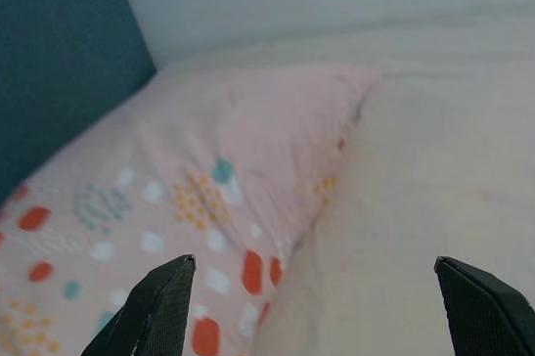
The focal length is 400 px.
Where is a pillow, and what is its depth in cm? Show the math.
Position in the image: (215, 166)
Edge pixels: (16, 192), (267, 309)
Apparent size = sqrt((267 - 16)**2 + (309 - 192)**2) = 277 px
True size ~ 29.0 cm
Distance from the camera = focal length * true size / apparent size = 400 * 29.0 / 277 = 41.9 cm
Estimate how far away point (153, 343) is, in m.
0.08
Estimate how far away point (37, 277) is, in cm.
32.2
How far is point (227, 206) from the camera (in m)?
0.38
